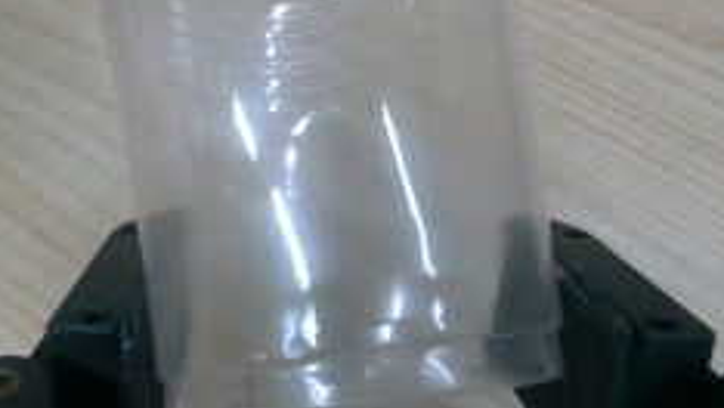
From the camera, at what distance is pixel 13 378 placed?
6.3 centimetres

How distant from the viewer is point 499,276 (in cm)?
8.0

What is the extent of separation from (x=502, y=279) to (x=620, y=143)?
0.405 ft

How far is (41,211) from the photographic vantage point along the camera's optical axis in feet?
0.52

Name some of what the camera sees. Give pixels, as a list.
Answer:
- clear plastic cup [320,143]

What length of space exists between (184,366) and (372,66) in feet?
0.13

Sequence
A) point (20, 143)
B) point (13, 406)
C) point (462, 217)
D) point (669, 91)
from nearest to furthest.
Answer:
point (13, 406), point (462, 217), point (20, 143), point (669, 91)

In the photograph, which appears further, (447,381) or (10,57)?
(10,57)

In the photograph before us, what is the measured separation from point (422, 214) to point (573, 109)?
12.6cm

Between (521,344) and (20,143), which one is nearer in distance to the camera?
(521,344)

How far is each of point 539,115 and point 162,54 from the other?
0.430 feet

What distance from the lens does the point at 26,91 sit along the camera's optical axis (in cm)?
16.7

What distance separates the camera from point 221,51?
76 mm

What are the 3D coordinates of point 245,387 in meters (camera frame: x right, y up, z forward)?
(-0.013, -0.021, 0.075)

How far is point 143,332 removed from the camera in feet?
0.25

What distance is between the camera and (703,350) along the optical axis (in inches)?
2.89

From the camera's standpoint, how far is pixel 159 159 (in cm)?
7.7

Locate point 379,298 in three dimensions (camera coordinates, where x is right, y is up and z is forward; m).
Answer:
(0.002, -0.011, 0.076)
